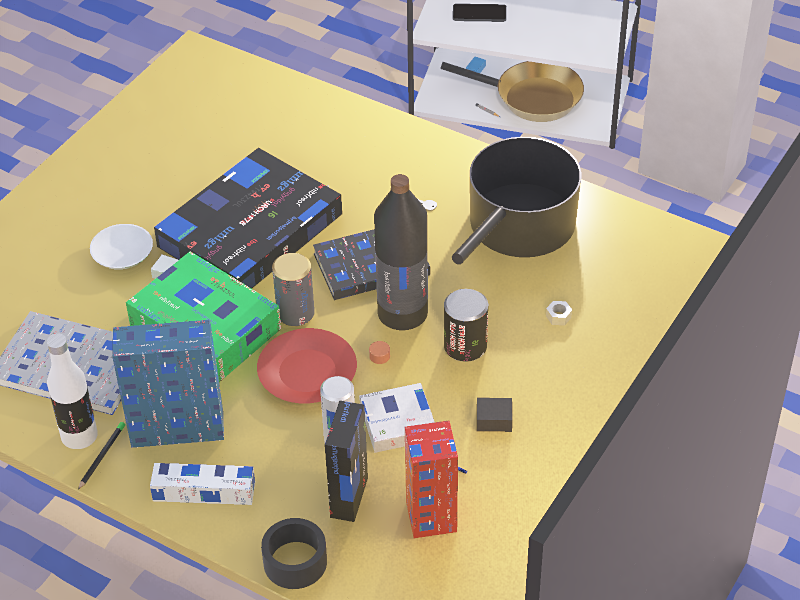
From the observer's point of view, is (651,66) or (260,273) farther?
(651,66)

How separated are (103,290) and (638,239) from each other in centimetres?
96.5

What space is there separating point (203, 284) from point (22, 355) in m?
0.33

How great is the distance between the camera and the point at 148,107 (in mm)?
3373

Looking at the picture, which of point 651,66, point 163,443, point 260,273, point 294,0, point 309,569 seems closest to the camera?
point 309,569

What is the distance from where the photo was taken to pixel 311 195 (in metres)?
3.12

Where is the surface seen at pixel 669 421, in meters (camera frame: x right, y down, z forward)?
(0.389, 0.175, 2.465)

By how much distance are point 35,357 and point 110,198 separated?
0.42 metres

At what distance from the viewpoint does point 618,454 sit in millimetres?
2260

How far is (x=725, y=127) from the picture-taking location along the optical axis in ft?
14.16

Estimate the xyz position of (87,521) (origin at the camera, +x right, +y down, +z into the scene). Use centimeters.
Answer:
(-70.0, 49.6, 382.3)

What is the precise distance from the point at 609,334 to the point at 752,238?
493mm

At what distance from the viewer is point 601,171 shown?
459.2 centimetres

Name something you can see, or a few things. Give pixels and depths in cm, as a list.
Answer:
- plate [304,363]: 289.8 cm
- box [394,414]: 278.6 cm

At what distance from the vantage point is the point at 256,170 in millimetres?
3164

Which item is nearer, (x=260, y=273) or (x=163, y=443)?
(x=163, y=443)

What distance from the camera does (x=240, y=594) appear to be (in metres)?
3.68

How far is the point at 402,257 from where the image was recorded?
111.11 inches
